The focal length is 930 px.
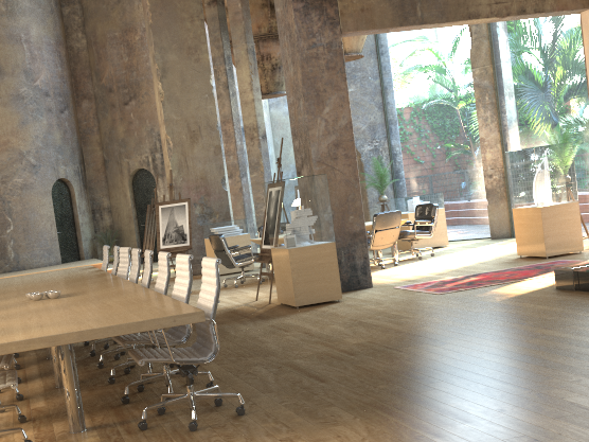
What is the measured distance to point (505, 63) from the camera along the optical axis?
3286 centimetres

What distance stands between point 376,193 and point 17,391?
41.7ft

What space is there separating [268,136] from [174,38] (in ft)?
28.6

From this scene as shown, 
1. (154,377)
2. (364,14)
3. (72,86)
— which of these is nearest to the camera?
(154,377)

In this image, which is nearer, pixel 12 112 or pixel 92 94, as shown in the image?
pixel 12 112

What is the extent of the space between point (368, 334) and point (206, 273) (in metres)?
2.83

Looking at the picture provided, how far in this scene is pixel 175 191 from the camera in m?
18.6

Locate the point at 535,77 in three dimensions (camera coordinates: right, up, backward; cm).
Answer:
(887, 526, -3553)

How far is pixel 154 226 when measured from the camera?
62.2 feet

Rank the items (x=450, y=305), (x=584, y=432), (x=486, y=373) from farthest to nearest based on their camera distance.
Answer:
(x=450, y=305), (x=486, y=373), (x=584, y=432)

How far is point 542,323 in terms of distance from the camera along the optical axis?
312 inches

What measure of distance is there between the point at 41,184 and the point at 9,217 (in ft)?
4.12

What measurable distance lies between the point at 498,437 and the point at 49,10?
2286cm

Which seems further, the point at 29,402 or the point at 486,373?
the point at 29,402

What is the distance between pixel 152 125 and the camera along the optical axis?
993 inches

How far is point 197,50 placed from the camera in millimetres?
18720

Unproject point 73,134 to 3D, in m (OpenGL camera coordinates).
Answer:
(-6.12, 2.41, -25.61)

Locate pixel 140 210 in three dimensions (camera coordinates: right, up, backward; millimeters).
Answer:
(-4306, 294, -25814)

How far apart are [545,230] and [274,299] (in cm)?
386

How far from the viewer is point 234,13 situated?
18.1 m

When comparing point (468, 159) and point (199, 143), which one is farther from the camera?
point (468, 159)

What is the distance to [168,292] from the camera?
51.3 ft

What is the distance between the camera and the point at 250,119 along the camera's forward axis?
1819 cm
